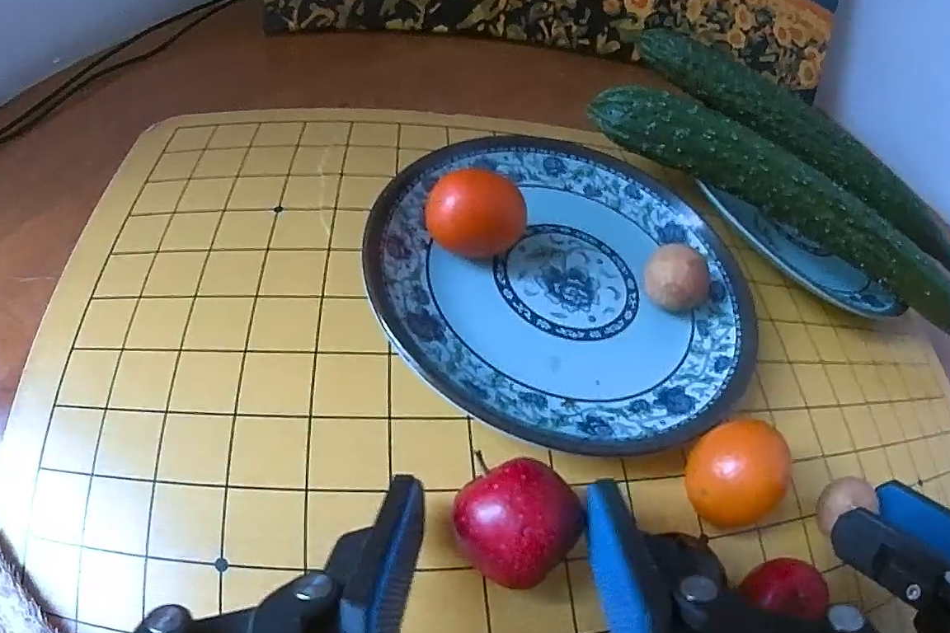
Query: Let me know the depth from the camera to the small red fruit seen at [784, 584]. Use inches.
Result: 4.5in
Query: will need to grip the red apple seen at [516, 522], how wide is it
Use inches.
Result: 1.2in
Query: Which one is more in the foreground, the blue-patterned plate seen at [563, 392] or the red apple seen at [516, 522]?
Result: the red apple
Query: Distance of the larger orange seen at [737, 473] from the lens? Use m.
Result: 0.128m
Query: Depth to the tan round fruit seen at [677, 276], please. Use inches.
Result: 6.7in
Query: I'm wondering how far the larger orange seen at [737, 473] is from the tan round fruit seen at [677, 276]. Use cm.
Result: 7.5cm
